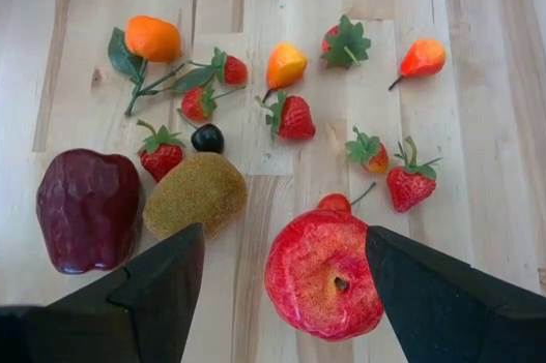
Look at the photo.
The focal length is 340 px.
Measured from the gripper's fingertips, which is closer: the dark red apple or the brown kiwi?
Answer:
The brown kiwi.
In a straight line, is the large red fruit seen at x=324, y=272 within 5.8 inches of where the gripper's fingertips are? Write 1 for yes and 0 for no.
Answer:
1
